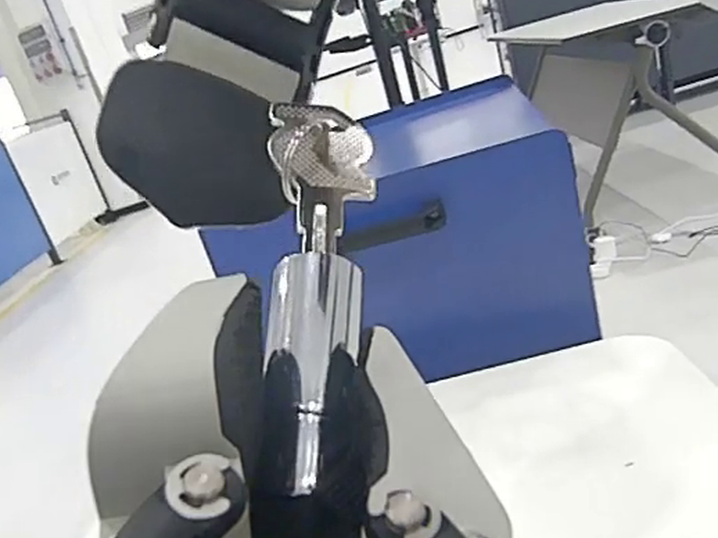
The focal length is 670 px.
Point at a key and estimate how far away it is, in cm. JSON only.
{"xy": [327, 171], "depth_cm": 14.3}
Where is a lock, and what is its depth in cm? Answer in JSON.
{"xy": [309, 320], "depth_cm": 12.8}
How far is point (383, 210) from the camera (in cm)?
70.4
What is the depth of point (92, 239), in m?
6.072
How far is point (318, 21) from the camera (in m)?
0.203
